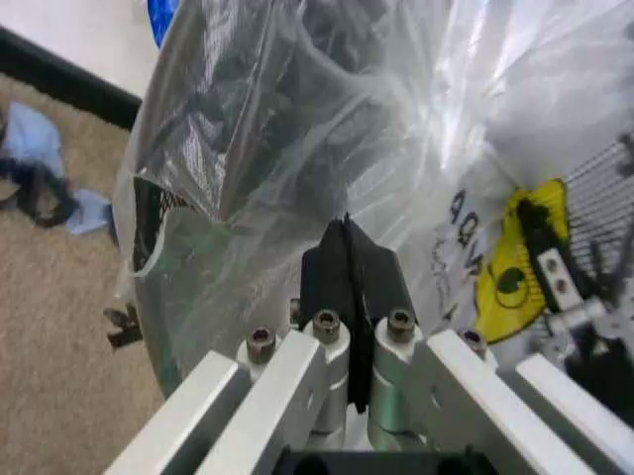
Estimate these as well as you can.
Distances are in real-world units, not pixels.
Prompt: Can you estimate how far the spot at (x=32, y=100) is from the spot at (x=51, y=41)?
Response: 6.1 cm

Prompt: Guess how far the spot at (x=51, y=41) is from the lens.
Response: 36.2 cm

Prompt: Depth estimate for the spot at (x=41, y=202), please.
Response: 35.8 cm

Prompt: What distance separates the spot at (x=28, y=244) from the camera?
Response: 34.1 cm

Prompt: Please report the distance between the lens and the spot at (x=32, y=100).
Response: 37.9 cm

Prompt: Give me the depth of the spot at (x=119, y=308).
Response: 38.3 cm

